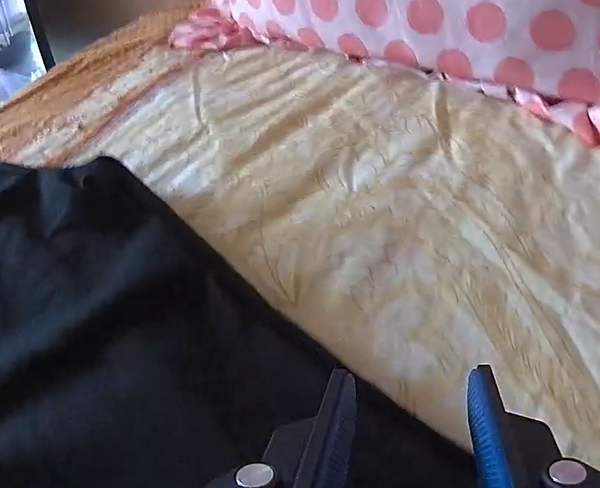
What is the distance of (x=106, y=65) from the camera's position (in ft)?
1.565

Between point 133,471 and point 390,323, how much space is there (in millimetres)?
121

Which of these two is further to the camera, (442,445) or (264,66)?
(264,66)

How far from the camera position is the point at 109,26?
2.749ft

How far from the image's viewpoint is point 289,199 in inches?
10.26

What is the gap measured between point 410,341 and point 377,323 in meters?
0.016

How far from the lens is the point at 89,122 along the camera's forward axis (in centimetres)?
38.4

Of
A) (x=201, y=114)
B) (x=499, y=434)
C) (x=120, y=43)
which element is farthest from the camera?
(x=120, y=43)

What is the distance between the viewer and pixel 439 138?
0.278 m

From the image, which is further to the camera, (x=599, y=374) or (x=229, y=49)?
(x=229, y=49)

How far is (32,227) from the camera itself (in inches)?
10.21

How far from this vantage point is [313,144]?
11.52 inches

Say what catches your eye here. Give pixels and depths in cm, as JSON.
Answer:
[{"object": "pants", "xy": [45, 315], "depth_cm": 21.5}, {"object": "bedspread", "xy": [535, 261], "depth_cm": 20.3}]

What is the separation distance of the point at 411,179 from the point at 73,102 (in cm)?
35.0

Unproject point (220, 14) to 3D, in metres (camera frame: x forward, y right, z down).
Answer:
(0.505, -0.102, -0.256)

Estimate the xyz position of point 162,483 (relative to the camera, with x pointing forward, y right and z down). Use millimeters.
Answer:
(161, -55, 86)

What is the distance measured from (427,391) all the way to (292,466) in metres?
0.104

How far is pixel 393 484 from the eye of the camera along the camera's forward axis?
143 millimetres
